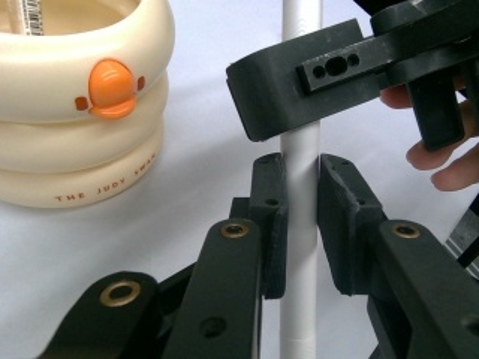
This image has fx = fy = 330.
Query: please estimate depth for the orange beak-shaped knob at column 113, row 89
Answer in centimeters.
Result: 10.9 cm
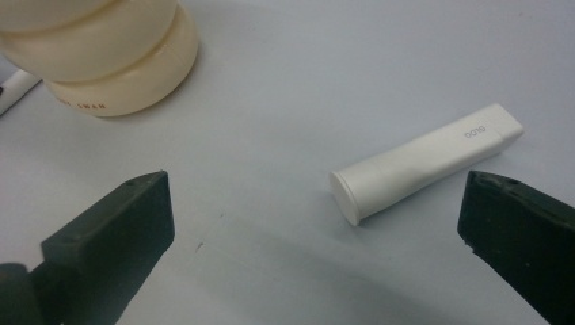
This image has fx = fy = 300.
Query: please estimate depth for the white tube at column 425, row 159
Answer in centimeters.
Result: 12.4 cm
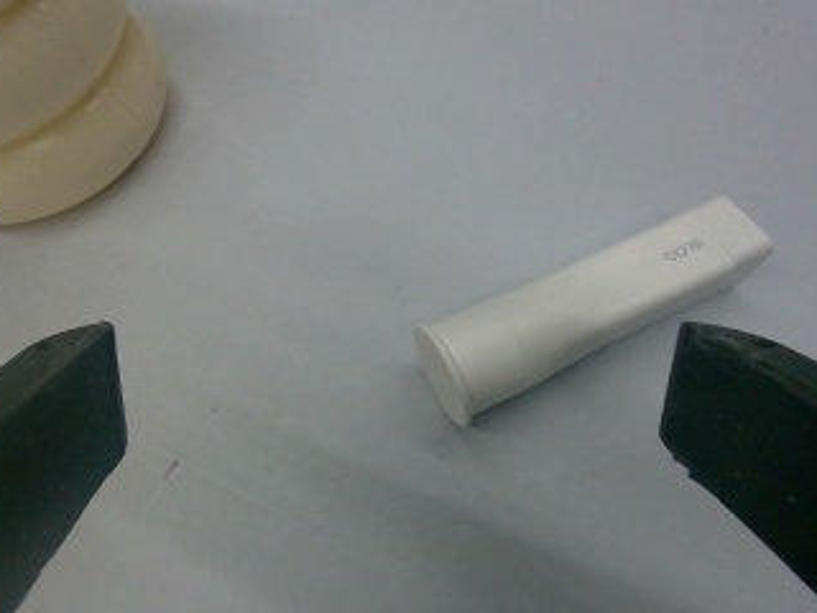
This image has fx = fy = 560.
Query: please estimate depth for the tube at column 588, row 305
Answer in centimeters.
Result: 12.5 cm
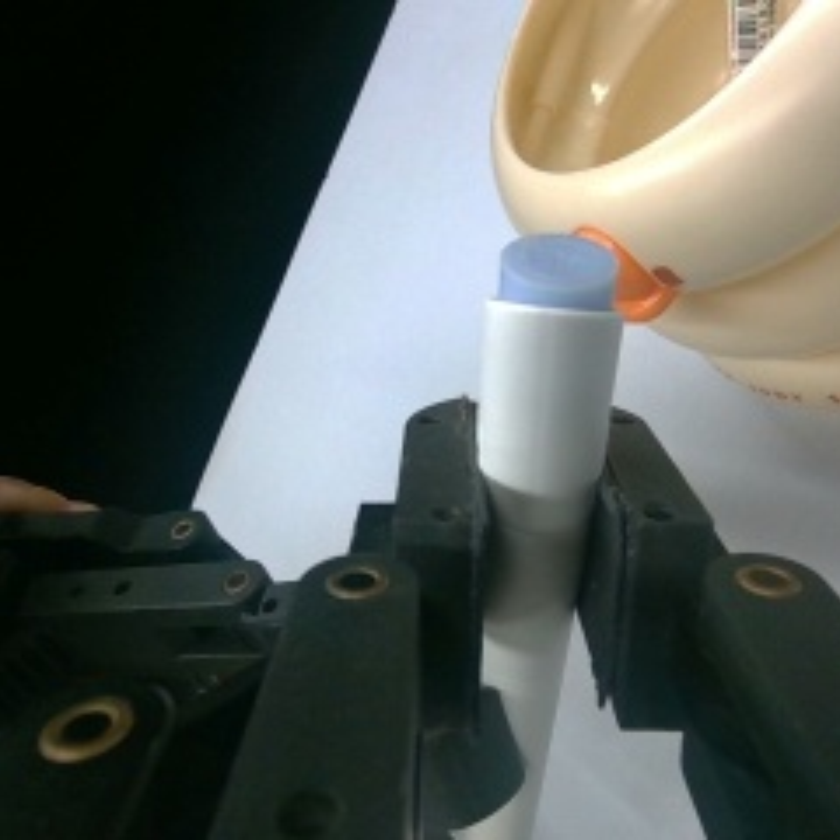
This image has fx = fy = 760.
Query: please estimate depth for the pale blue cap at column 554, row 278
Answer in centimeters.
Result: 7.9 cm
